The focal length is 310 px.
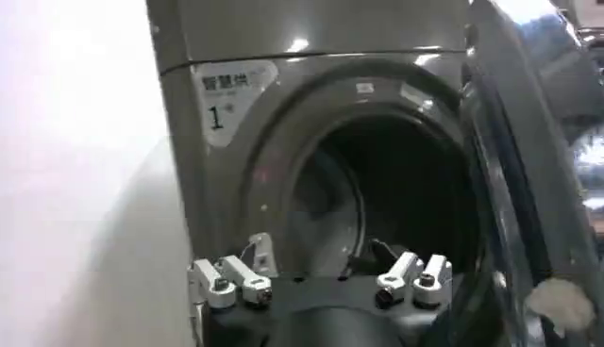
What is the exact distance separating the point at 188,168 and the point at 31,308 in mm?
980

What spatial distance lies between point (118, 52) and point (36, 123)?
1.317 feet

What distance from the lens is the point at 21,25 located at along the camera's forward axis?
109.9 centimetres

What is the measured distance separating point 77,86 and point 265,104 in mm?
1063

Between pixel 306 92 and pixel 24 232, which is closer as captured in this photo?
pixel 306 92

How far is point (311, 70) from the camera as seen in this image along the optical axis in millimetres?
510

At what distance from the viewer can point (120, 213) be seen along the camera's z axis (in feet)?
3.807

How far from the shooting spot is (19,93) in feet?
3.511

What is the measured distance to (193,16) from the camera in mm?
468

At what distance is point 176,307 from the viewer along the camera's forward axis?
3.921ft

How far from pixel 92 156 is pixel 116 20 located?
0.570 metres

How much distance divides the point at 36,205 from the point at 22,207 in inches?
1.41

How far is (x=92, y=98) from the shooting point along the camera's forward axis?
117.8cm

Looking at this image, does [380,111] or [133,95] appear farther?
[133,95]

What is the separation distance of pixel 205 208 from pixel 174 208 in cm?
89.9

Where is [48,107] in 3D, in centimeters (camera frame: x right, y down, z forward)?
(-90.9, -24.9, 110.4)

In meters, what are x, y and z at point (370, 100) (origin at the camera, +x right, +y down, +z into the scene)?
(0.120, -0.137, 0.552)

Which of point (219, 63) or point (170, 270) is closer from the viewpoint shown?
point (219, 63)

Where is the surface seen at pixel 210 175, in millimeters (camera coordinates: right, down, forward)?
(-132, -2, 448)

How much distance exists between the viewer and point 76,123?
3.740ft

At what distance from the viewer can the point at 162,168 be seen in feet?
4.142
